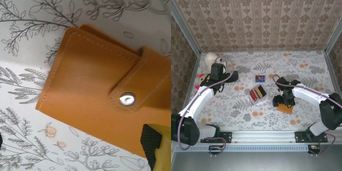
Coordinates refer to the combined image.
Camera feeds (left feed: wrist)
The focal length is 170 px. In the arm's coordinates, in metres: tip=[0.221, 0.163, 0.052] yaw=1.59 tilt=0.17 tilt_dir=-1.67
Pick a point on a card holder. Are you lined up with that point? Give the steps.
Card holder: pixel (102, 86)
Going straight down, the gripper lands at: (77, 103)
Error right in the image ≈ 0.016 m
Error up in the image ≈ 0.016 m
Image right, in the arm's axes = (cos(yaw), sin(yaw)) = (cos(1.59), sin(1.59)) = (-0.019, 1.000)
Image up, in the arm's axes = (-sin(yaw), cos(yaw)) = (-1.000, -0.019)
Move = error right · image right + error up · image up = 0.016 · (-0.019, 1.000) + 0.016 · (-1.000, -0.019) = (-0.016, 0.016) m
Goal = tip + move = (0.221, 0.163) + (-0.016, 0.016) = (0.205, 0.179) m
Distance to move = √((-0.016)² + 0.016²) = 0.023 m
Lined up (within 0.02 m)? 0.023 ≥ 0.02, so no
